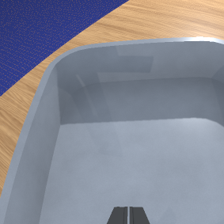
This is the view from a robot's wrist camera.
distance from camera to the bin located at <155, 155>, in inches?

7.9 inches

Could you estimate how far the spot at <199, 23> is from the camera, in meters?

0.342 meters

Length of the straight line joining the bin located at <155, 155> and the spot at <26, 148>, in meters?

0.107 meters

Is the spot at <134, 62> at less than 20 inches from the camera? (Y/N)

Y

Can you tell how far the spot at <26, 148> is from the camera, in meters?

0.173 meters

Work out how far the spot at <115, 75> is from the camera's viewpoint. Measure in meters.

0.267 meters

